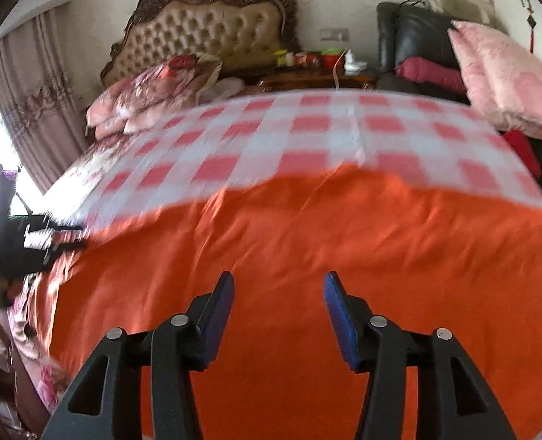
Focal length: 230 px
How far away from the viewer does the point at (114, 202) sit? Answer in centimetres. 30.9 cm
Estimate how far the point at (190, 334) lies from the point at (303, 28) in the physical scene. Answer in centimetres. 155.9 cm
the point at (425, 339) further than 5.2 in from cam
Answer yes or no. no
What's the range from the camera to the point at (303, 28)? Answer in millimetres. 1024 mm
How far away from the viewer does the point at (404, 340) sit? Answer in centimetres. 6.0 cm
